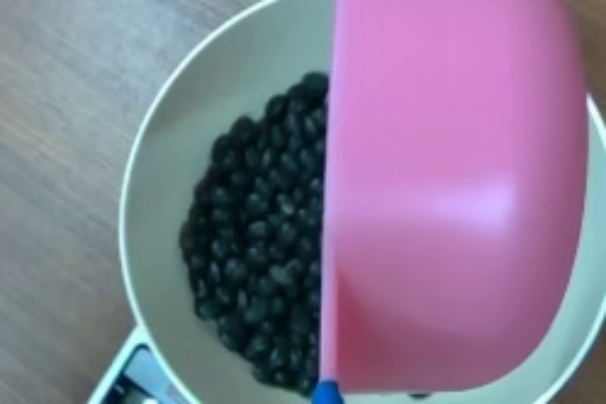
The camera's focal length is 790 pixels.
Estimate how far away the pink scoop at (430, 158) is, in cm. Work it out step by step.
Physical span ≈ 3.7 cm
Opposite edges: (326, 153), (584, 166)
Apparent span = sqrt((584 - 326)^2 + (166 - 153)^2) = 258 px
Distance from the camera = focal length * physical span / apparent span = 790 * 3.7 / 258 = 11.3 cm
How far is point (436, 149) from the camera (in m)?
0.105
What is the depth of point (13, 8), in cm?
41.4
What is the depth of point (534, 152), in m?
0.107
